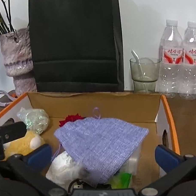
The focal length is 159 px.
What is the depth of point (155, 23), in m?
0.392
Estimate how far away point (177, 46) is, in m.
0.364
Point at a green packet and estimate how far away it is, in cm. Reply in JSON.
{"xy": [121, 180], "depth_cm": 19.7}
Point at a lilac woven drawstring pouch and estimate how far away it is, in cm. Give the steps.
Location: (101, 142)
Opposite edges: (73, 160), (131, 123)
Size in pixels = √((131 − 73)² + (160 − 123)²) = 69 px
Physical size ≈ 10.1 cm
Depth = focal length × physical size / size in pixels = 159 × 10.1 / 69 = 23.3 cm
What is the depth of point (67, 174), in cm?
20.8
